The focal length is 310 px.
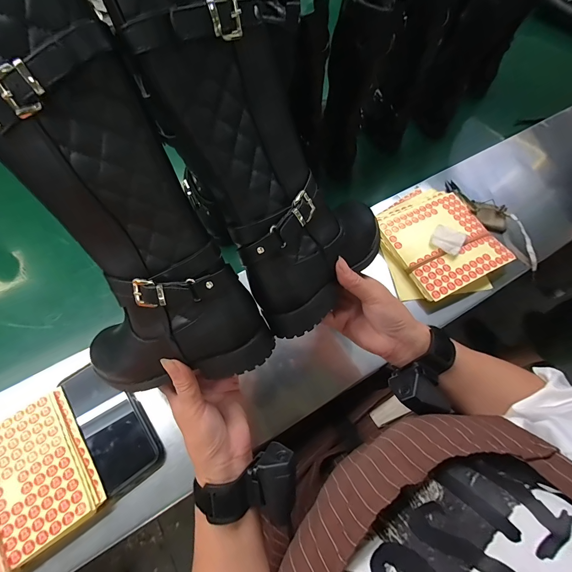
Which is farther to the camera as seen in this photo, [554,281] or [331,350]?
[554,281]

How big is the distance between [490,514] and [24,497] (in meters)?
0.464

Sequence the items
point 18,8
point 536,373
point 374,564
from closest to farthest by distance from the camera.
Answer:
point 18,8, point 374,564, point 536,373

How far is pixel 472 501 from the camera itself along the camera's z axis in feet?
0.666

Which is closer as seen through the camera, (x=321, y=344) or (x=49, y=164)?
(x=49, y=164)

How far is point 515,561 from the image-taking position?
17.2cm

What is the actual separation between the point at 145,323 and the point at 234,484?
0.172 meters

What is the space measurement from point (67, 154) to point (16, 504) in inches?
15.52

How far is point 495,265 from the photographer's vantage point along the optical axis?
19.34 inches

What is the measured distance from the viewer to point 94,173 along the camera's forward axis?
0.702 feet

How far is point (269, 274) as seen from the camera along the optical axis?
0.890ft

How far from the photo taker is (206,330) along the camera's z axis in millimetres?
263

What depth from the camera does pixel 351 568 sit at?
0.208 meters

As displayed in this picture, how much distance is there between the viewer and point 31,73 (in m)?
0.173

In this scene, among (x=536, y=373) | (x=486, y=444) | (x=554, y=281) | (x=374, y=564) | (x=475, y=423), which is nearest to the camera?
(x=374, y=564)

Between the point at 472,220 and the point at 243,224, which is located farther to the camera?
the point at 472,220

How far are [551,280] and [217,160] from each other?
5.487 feet

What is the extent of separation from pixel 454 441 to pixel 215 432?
202mm

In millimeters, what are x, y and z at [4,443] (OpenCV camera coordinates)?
(-342, 192, 375)

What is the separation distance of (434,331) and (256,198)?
23.7 centimetres

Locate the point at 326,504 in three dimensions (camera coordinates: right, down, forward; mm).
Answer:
(34, 183, 259)

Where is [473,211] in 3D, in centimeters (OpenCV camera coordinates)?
(33.0, -13.1, 54.4)

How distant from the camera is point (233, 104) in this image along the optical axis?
0.751ft
